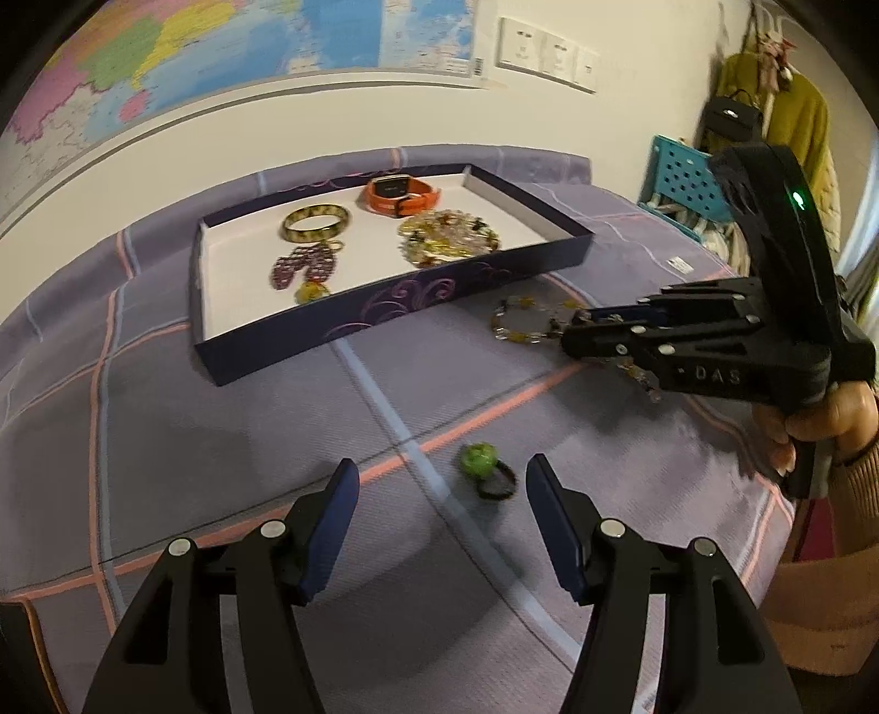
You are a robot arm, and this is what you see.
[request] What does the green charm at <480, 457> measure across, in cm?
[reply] About 1.6cm.
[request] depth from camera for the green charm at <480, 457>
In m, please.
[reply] Depth: 0.136m.
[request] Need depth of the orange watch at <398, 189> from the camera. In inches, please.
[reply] It's about 12.1in away.
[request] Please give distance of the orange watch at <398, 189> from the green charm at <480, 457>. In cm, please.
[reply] I'd say 29.2cm.
